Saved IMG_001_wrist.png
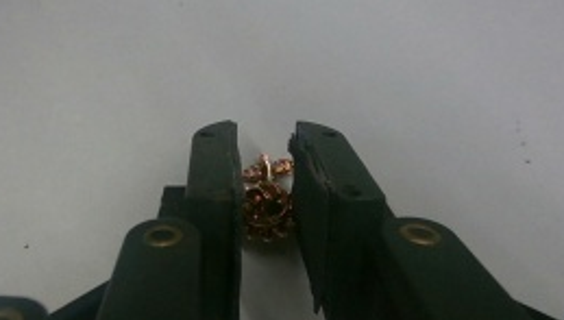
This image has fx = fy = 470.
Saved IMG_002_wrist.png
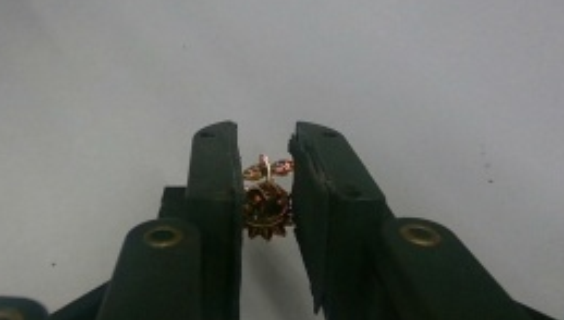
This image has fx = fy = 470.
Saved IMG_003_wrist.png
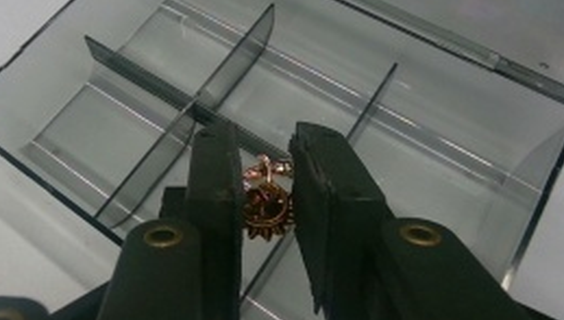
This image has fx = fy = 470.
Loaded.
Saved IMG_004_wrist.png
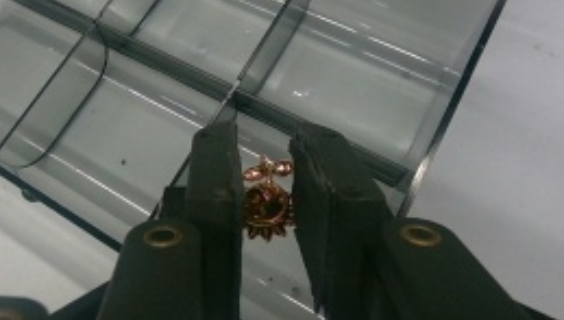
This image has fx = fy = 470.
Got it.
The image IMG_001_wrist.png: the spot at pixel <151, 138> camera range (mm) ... 117
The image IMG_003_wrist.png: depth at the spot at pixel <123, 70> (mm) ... 201
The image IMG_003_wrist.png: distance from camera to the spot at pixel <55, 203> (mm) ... 190
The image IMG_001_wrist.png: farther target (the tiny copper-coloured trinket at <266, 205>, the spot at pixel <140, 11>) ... spot at pixel <140, 11>
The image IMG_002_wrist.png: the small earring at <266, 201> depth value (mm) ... 95
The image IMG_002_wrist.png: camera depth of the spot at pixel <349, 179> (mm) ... 79
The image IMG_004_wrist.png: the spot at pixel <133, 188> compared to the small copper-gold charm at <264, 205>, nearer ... small copper-gold charm at <264, 205>
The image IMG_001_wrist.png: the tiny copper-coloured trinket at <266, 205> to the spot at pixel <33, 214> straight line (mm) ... 57
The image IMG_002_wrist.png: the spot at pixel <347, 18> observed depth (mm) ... 163
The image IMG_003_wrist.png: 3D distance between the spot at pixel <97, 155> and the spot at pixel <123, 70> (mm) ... 39
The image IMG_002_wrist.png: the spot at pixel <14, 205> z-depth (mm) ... 127
